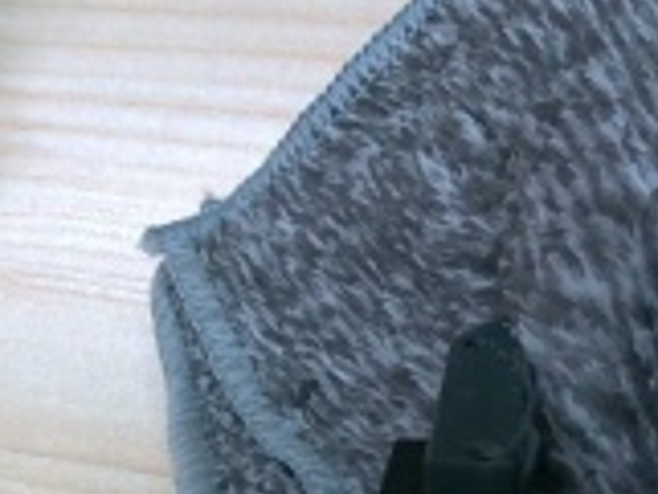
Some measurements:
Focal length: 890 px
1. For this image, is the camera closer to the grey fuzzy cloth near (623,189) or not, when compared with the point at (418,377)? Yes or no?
yes
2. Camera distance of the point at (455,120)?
I'd estimate 0.138 m.
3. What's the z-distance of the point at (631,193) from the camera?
The depth is 0.096 m.
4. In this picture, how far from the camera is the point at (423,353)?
It's about 0.123 m away.
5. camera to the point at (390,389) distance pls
I'd say 0.123 m.
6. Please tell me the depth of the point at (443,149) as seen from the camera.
Somewhere near 0.137 m.
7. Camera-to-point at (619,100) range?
Maybe 0.109 m.
